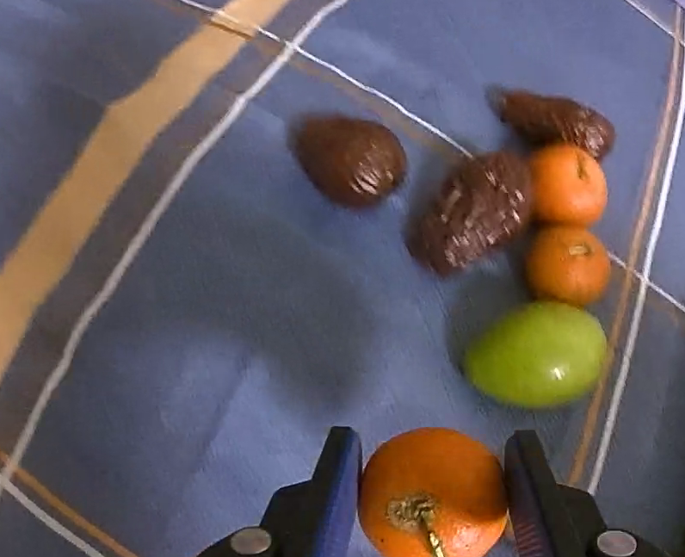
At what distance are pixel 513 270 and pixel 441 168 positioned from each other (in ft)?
0.179

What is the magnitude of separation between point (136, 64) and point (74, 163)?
57 millimetres

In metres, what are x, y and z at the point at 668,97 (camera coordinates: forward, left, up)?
(0.278, -0.204, 0.121)

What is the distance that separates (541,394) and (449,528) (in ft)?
0.287

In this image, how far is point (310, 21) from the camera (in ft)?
0.798

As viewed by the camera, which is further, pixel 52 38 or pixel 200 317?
pixel 52 38

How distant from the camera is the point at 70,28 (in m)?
0.220

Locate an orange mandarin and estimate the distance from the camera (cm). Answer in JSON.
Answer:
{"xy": [431, 500], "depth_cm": 10.1}

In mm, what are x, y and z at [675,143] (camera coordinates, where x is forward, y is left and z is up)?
(264, -196, 85)

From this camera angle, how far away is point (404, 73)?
24.1cm

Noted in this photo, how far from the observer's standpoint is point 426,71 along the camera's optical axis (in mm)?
244

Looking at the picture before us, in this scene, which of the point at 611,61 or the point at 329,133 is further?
the point at 611,61

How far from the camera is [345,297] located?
7.70 inches

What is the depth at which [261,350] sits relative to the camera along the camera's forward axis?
0.183m

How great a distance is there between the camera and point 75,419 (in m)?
0.163

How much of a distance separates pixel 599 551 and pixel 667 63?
35.1cm

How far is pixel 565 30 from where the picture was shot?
279 mm

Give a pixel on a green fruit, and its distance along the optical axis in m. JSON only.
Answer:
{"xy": [536, 354], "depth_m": 0.169}

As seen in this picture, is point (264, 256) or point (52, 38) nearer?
point (264, 256)
